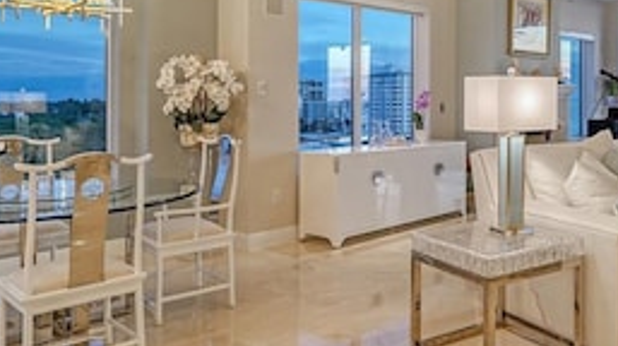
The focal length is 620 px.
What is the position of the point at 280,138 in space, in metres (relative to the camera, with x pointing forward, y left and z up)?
(5.34, 0.18, 0.31)

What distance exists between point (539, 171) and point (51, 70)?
3703 mm

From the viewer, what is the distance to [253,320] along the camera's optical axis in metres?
3.74

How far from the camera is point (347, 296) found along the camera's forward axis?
400 cm

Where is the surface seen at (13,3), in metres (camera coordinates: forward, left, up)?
(3.48, 1.42, 0.88)

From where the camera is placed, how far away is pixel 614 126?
6.04 m

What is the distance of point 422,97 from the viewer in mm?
6103

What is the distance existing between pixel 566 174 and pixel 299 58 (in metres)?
2.75

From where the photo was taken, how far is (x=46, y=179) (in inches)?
157

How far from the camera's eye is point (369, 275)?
4418mm

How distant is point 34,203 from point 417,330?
5.79 ft

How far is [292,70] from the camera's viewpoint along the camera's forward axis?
5311mm

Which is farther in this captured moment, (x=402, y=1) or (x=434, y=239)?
(x=402, y=1)

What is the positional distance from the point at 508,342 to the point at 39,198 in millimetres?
2433

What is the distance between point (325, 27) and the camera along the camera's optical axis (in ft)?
18.6

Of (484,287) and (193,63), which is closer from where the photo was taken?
(484,287)

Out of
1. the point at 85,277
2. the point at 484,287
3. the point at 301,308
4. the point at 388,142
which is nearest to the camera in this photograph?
the point at 484,287

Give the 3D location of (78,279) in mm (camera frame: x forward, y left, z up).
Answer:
(3140, 942, -435)

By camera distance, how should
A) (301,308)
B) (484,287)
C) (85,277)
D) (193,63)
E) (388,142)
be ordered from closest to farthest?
1. (484,287)
2. (85,277)
3. (301,308)
4. (193,63)
5. (388,142)

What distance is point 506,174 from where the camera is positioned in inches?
114

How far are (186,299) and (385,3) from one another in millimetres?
3220

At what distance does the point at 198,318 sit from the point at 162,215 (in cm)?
62

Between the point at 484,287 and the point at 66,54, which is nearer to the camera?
the point at 484,287
